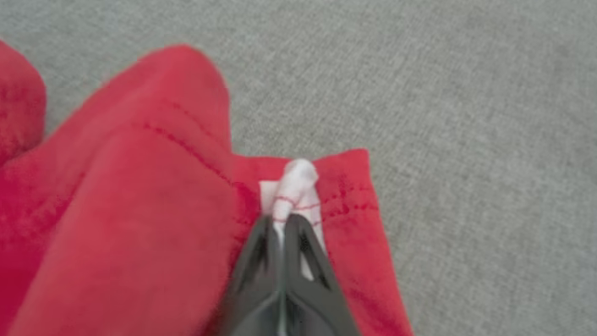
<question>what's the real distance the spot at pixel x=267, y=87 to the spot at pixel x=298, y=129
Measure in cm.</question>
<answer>~1.8 cm.</answer>
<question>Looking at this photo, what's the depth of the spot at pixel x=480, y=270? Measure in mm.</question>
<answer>~102 mm.</answer>
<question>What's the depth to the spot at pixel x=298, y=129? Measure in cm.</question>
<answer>~11.5 cm.</answer>
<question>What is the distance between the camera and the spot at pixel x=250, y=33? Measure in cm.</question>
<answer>~13.7 cm.</answer>
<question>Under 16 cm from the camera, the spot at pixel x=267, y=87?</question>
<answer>Yes.</answer>
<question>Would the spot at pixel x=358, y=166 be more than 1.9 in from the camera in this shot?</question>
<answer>Yes.</answer>
